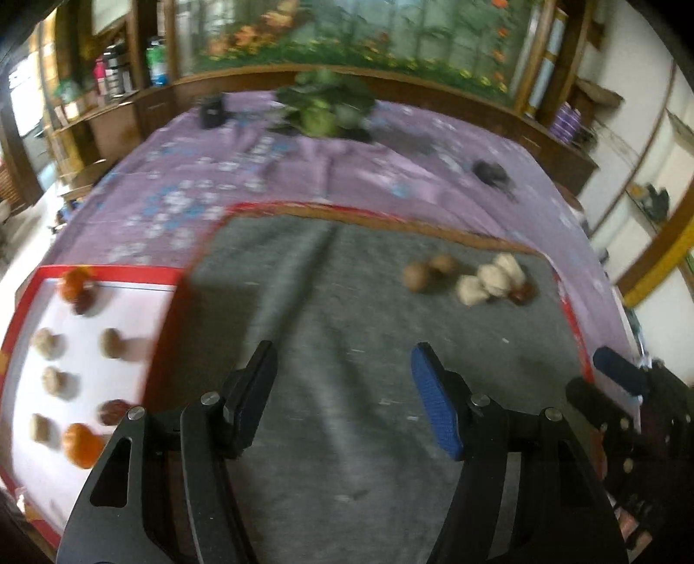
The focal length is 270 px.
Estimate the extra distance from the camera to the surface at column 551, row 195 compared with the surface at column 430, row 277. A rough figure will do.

17 cm

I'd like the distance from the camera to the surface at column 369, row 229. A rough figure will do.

25 cm

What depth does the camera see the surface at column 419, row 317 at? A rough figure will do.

21 cm

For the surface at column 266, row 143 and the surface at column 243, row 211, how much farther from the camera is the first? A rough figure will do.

11 cm

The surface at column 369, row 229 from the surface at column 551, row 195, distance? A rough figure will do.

42 cm

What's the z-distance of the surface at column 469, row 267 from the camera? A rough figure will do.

25 cm

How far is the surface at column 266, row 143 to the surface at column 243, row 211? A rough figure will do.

18 cm

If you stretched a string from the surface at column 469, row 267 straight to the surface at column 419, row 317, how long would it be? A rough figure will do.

8 cm

